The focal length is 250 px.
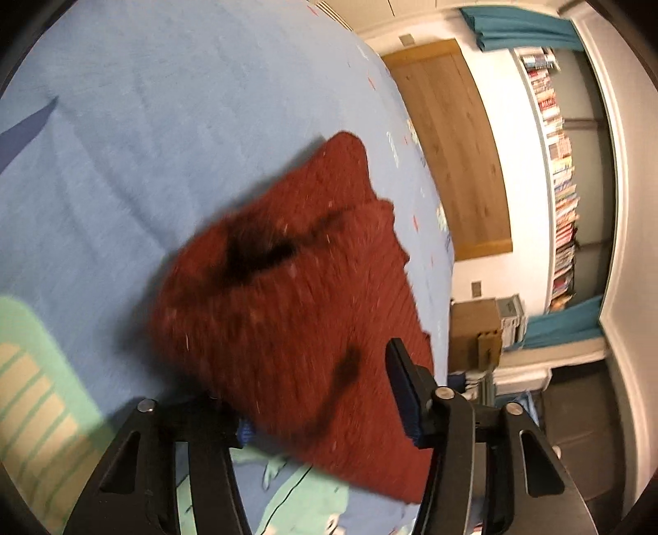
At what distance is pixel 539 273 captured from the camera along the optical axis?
5.156ft

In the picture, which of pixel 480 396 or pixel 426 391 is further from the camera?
pixel 480 396

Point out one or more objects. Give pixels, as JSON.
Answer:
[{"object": "sweater", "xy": [287, 312]}]

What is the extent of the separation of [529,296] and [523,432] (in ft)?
7.749

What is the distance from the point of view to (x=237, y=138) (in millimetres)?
161

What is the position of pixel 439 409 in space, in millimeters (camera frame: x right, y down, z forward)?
(38, 46, 74)

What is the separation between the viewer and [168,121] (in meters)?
0.109

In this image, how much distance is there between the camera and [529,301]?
1742mm

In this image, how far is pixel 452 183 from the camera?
1.447 meters

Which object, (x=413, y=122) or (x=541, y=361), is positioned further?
(x=541, y=361)

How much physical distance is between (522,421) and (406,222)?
0.582m

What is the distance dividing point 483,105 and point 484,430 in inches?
68.47

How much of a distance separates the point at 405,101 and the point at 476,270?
1371 mm

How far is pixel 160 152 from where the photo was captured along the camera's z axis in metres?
0.107

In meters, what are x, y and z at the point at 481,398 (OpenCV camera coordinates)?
(1.078, 0.852, 1.435)

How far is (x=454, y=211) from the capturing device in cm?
154.9

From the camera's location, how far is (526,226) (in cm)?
142.9

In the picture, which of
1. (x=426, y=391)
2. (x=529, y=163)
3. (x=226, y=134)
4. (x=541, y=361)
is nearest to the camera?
(x=426, y=391)
